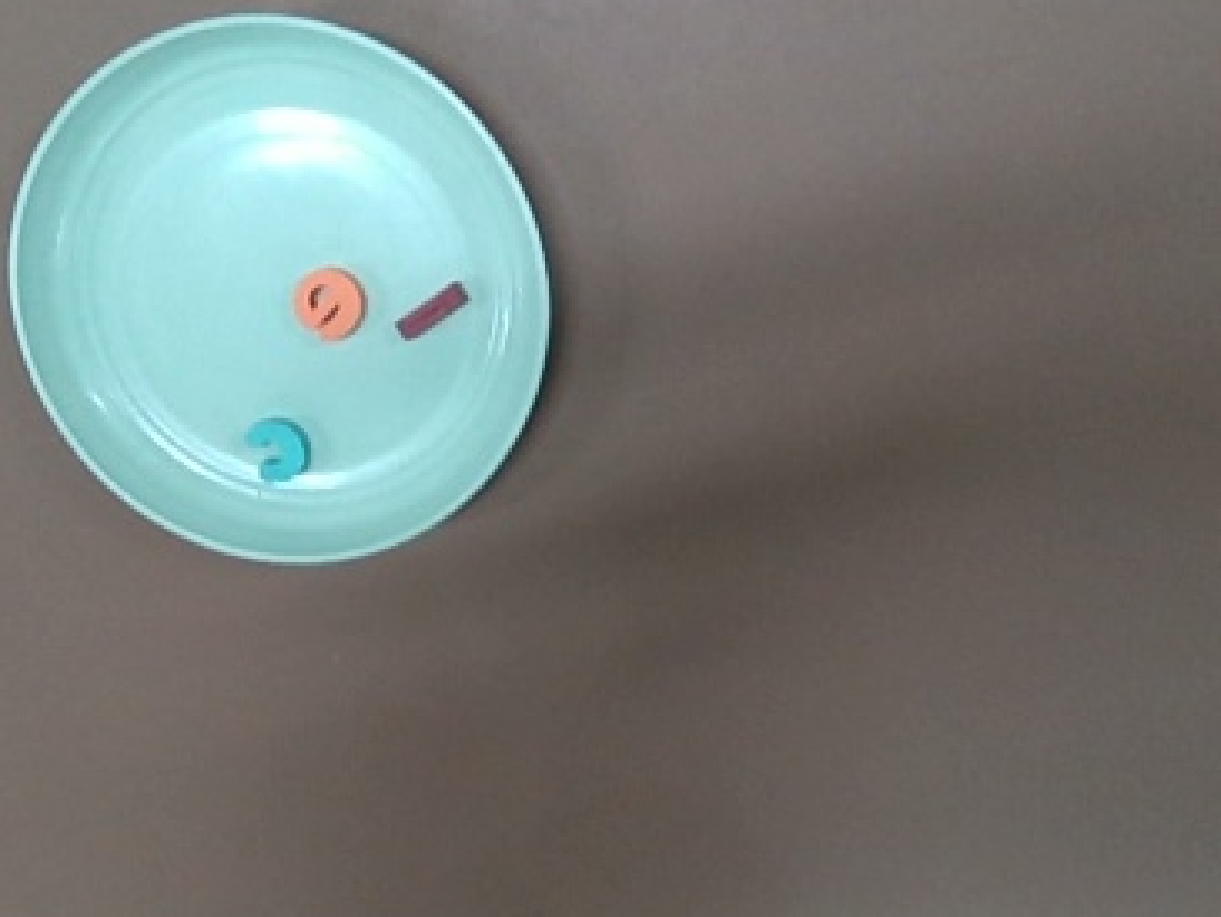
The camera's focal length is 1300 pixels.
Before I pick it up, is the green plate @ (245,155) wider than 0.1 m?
Yes

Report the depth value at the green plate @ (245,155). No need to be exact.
Its depth is about 47 cm.

